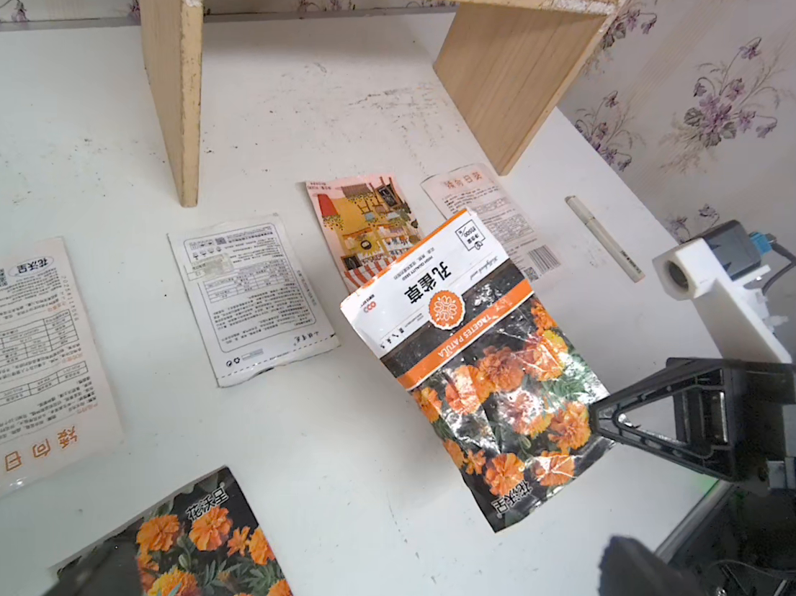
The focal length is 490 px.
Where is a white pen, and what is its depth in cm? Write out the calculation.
Location: (578, 207)
Opposite edges: (569, 196), (640, 280)
Apparent span = sqrt((640 - 569)^2 + (280 - 196)^2) = 110 px
Real span ≈ 13.2 cm
Depth = focal length * real span / apparent span = 490 * 13.2 / 110 = 58.8 cm
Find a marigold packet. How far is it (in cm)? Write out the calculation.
Location: (454, 321)
Opposite edges: (405, 257), (566, 483)
Apparent span = sqrt((566 - 405)^2 + (483 - 257)^2) = 277 px
Real span ≈ 16.3 cm
Depth = focal length * real span / apparent span = 490 * 16.3 / 277 = 28.8 cm
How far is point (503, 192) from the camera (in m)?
0.60
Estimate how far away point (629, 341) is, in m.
0.54
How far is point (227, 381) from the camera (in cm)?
38.0
